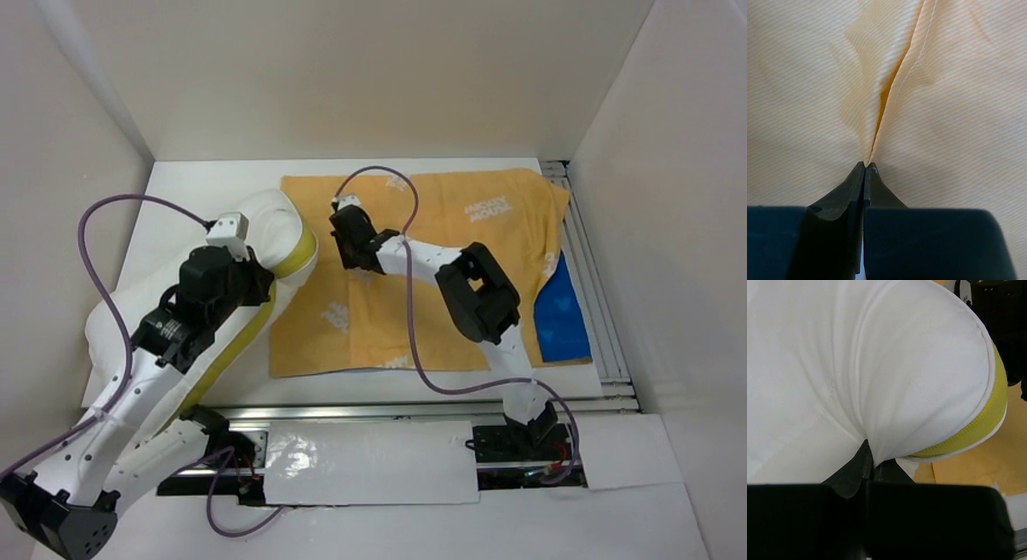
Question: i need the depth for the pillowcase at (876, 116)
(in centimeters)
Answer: 15

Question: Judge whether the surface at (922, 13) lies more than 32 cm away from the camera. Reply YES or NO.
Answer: NO

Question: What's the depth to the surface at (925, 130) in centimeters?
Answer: 15

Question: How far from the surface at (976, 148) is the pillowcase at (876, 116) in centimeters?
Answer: 7

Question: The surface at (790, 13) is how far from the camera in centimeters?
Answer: 14

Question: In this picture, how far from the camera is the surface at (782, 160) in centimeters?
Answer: 15

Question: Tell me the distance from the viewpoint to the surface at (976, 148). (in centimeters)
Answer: 15

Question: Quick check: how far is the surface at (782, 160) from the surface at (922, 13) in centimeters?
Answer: 13

